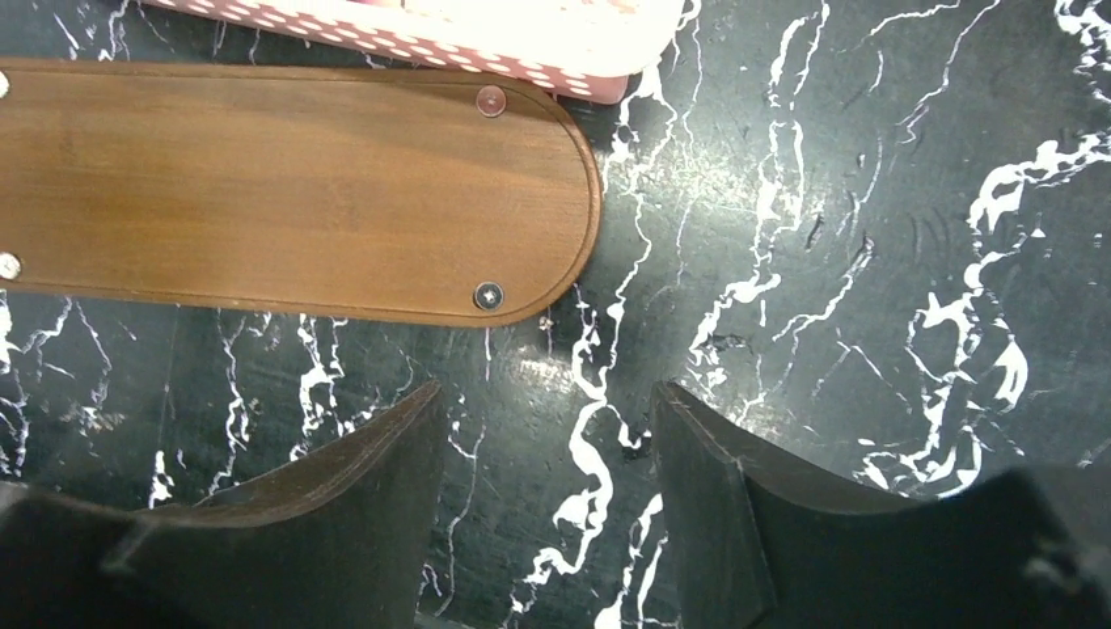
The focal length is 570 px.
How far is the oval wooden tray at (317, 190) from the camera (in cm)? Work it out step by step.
Actual size ~ 9.9 cm
Edge pixels: (295, 310), (302, 68)
Size in the image = sqrt((302 - 295)**2 + (310 - 68)**2) = 242 px
Depth = focal length * actual size / size in the image = 570 * 9.9 / 242 = 23.3 cm
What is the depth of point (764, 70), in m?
0.23
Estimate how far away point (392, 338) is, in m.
0.27
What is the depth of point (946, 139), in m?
0.23
